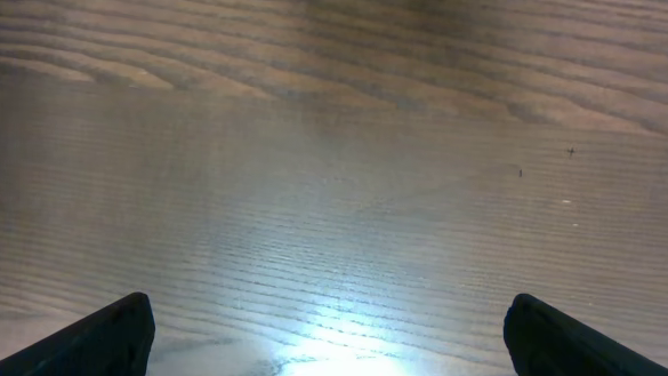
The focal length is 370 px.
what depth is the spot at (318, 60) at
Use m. 0.264 metres.
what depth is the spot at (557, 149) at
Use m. 0.262 metres.
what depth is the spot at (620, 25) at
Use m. 0.256 metres.
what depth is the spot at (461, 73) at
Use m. 0.261 metres.
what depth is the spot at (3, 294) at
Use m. 0.282 metres.
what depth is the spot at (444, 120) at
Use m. 0.263 metres.
